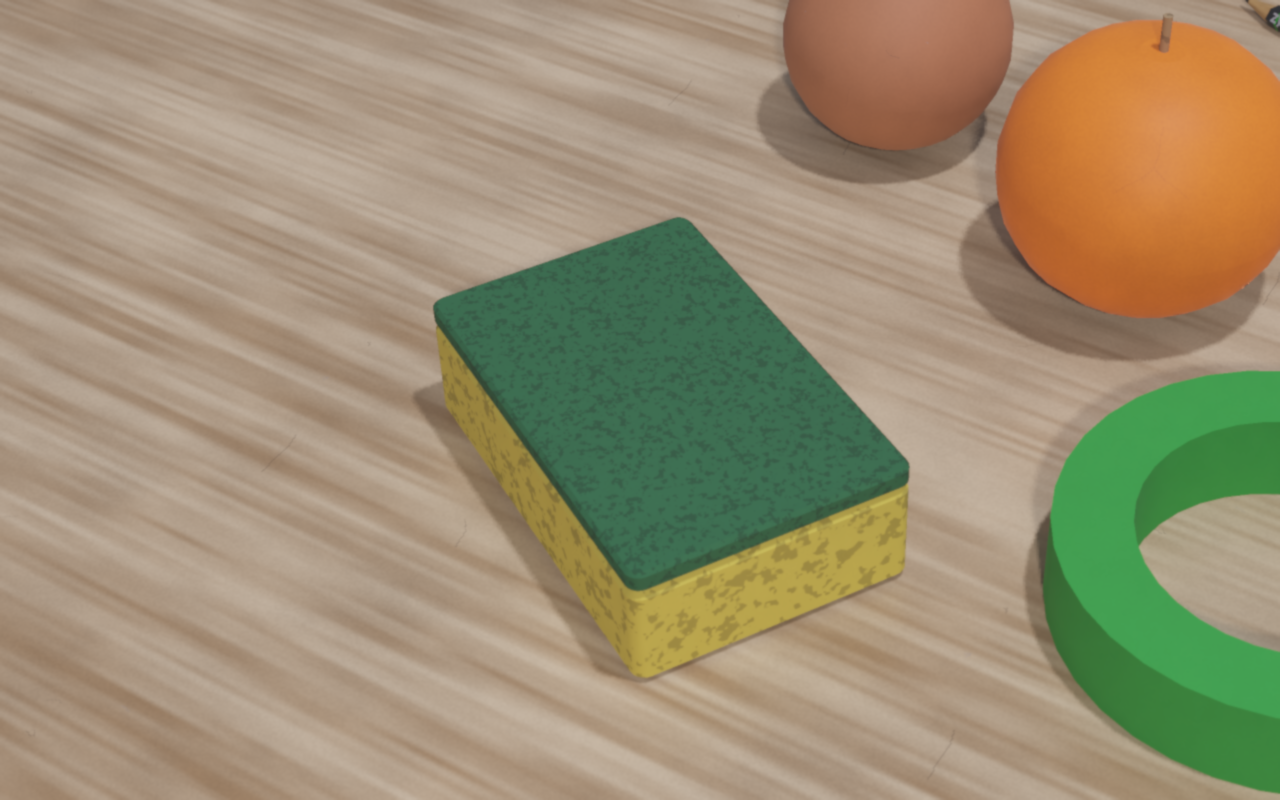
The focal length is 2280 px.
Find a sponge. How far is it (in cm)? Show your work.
Location: (671, 443)
Opposite edges: (533, 530), (801, 344)
Apparent span = √((801 − 533)² + (530 − 344)²) = 326 px
Physical span ≈ 7.9 cm
Distance from the camera = focal length × physical span ÷ apparent span = 2280 × 7.9 ÷ 326 = 55.3 cm
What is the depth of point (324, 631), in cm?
54.0
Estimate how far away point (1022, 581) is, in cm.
54.3
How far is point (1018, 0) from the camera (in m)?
0.737
